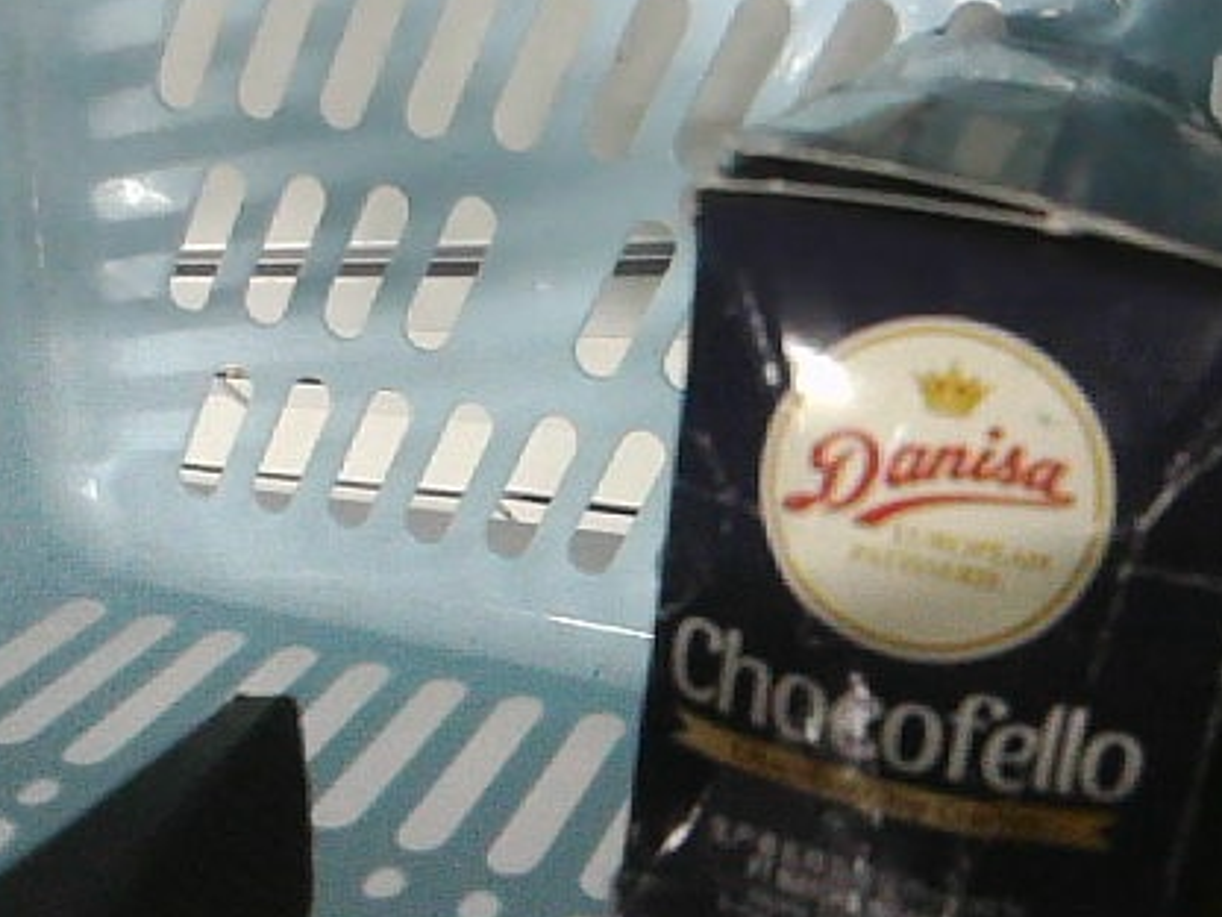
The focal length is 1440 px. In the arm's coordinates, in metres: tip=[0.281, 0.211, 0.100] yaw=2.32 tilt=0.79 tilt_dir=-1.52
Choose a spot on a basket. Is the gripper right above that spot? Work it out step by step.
Basket: at (259, 124)
Going straight down, the gripper lands at: (721, 799)
Error right in the image ≈ -0.163 m
Error up in the image ≈ 0.105 m
Image right, in the arm's axes = (cos(yaw), sin(yaw)) = (cos(2.32), sin(2.32)) = (-0.681, 0.732)
Image up, in the arm's axes = (-sin(yaw), cos(yaw)) = (-0.732, -0.681)
Move = error right × image right + error up × image up = -0.163 × (-0.681, 0.732) + 0.105 × (-0.732, -0.681) = (0.034, -0.191) m
Goal = tip + move = (0.281, 0.211) + (0.034, -0.191) = (0.315, 0.020) m
Length of the move = √(0.034² + (-0.191)²) = 0.194 m
Lined up (within 0.02 m)? 0.194 ≥ 0.02, so no
